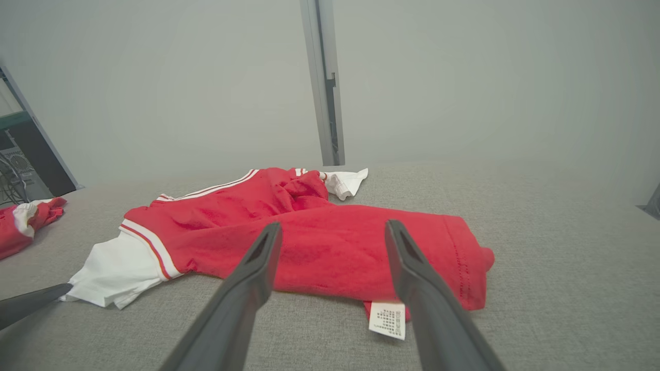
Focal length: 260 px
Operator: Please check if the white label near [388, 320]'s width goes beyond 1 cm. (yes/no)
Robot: yes
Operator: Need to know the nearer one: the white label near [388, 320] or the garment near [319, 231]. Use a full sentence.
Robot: The nearer to the camera, of the white label near [388, 320] and the garment near [319, 231], is the white label.
